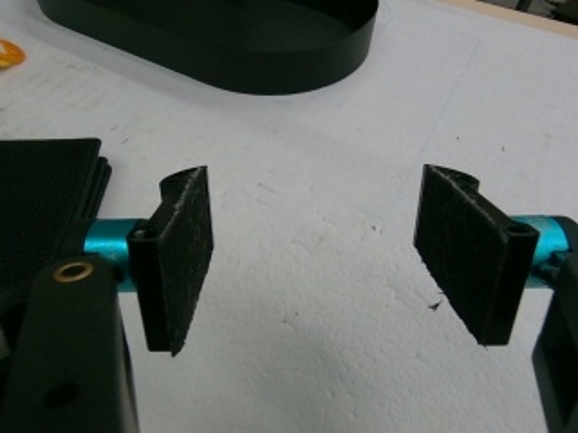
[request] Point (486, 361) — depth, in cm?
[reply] 15.0 centimeters
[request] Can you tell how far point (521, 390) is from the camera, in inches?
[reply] 5.7 inches
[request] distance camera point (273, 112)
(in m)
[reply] 0.241 meters
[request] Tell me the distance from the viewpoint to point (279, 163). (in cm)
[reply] 21.3 centimeters
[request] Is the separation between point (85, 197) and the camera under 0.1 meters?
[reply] no
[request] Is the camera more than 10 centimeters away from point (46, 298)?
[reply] no
